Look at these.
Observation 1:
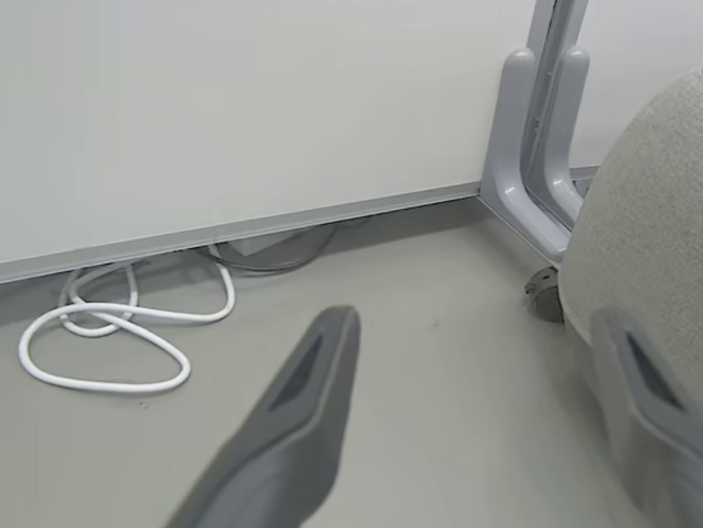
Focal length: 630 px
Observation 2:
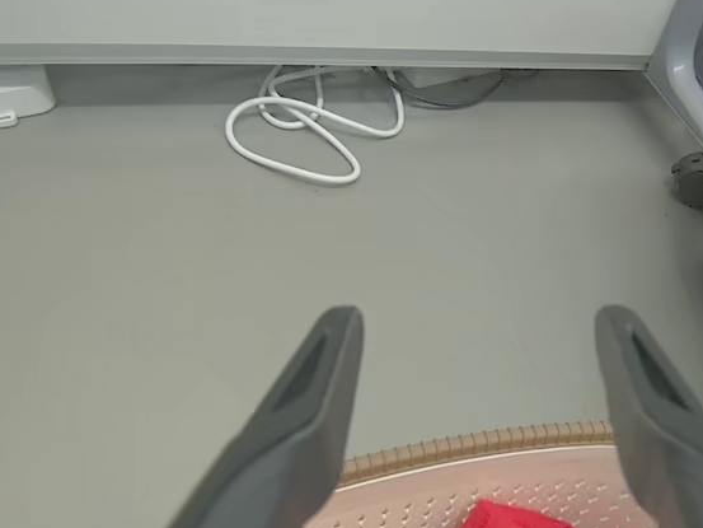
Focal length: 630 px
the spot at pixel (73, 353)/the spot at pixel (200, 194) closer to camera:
spot at pixel (73, 353)
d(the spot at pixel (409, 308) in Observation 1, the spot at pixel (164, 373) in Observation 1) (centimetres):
24.3
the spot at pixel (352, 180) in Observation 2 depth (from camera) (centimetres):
63.8
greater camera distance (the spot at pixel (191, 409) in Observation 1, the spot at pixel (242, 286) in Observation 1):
spot at pixel (242, 286) in Observation 1
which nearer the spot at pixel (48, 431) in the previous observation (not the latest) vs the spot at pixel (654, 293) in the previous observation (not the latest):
spot at pixel (654, 293) in the previous observation (not the latest)
